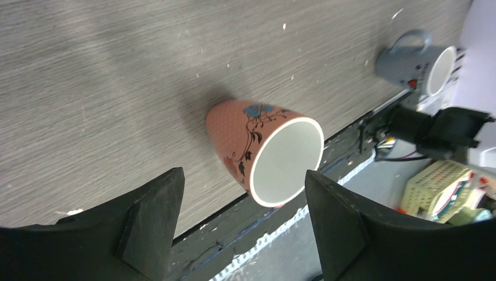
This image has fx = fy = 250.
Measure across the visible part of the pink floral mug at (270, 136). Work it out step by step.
True size ≈ 7.3 cm
Edge pixels: (230, 173), (297, 113)
Size in pixels = √((297 − 230)² + (173 − 113)²) = 90 px
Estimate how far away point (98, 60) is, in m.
0.190
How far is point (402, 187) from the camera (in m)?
0.730
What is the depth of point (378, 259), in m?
0.066
